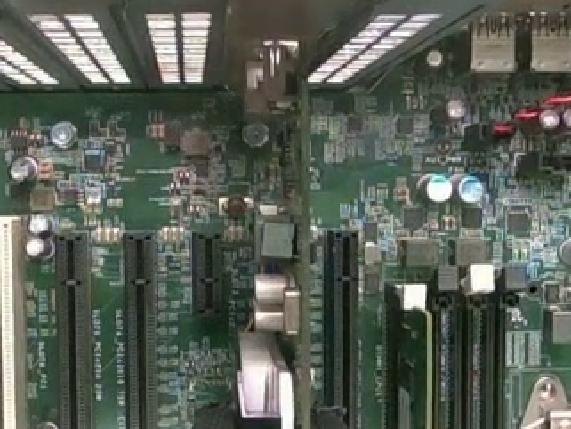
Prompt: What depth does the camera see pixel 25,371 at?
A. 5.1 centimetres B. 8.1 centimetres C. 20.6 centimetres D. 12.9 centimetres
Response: C

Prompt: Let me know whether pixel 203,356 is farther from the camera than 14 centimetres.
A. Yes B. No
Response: A

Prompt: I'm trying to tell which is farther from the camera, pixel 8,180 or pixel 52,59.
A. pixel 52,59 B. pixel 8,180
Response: B

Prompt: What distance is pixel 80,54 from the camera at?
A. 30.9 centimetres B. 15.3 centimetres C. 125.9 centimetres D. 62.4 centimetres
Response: B

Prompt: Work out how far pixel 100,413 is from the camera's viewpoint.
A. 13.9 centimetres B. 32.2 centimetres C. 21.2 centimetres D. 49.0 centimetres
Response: C

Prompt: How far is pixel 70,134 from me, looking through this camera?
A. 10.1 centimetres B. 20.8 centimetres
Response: B

